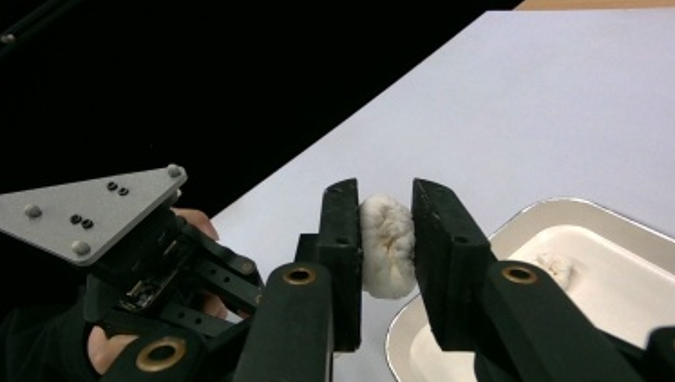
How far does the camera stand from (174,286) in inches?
8.60

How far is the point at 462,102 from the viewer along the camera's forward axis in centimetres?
41.3

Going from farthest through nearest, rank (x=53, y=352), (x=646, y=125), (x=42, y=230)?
(x=53, y=352) → (x=646, y=125) → (x=42, y=230)

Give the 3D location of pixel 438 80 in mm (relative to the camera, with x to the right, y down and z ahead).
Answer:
(125, -136, 480)

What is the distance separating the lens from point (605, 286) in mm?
200

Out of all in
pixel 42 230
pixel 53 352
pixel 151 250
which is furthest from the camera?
pixel 53 352

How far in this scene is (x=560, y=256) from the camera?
217 millimetres

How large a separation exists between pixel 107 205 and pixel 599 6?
20.07 inches

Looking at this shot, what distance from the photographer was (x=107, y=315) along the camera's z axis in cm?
20.4

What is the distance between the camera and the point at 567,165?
274mm

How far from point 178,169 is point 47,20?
1.050 metres

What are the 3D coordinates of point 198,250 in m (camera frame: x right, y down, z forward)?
(-0.080, 0.034, 0.229)

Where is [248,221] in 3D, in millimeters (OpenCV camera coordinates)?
(-106, 37, 480)

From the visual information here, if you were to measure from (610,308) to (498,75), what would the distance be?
0.951 feet

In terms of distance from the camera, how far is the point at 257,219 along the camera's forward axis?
0.471 metres

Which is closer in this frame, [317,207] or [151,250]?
[151,250]

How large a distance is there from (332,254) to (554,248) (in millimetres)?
206

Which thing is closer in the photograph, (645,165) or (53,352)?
(645,165)

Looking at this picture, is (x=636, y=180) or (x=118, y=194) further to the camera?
(x=636, y=180)

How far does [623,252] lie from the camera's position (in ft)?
0.678

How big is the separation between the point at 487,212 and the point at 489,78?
0.198 metres

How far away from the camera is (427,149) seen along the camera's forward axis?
384 mm

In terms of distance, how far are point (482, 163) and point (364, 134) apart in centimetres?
18.4
